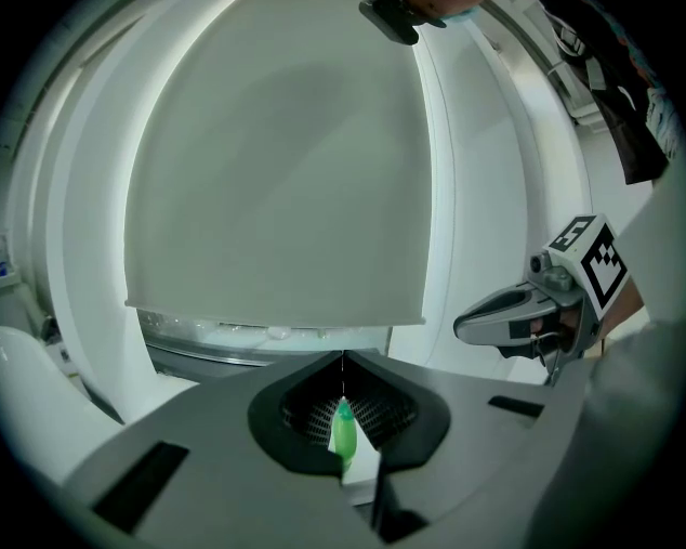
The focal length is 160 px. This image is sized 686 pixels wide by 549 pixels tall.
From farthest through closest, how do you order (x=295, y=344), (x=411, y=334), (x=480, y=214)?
(x=295, y=344) > (x=411, y=334) > (x=480, y=214)

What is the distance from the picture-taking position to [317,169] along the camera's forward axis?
0.288 meters

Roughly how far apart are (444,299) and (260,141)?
53.5cm

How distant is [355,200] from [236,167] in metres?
0.256

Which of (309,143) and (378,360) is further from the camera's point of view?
(309,143)

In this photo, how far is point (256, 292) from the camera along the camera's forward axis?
307mm

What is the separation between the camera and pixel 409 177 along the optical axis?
31.6cm

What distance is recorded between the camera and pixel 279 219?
0.963 feet

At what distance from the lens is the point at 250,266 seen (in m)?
0.298

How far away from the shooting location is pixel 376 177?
1.005 feet

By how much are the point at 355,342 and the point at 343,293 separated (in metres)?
0.413

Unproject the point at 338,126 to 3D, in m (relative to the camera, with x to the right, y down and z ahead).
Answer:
(-0.011, -0.316, 0.276)

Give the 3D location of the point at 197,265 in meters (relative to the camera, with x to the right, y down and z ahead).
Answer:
(-0.308, -0.018, 0.280)

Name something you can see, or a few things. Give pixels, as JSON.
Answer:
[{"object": "bottle", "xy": [343, 430]}]

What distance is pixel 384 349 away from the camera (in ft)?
2.010

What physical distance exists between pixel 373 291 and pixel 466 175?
12.41 inches

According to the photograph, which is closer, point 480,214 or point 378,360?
point 378,360

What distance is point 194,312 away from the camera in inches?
11.42
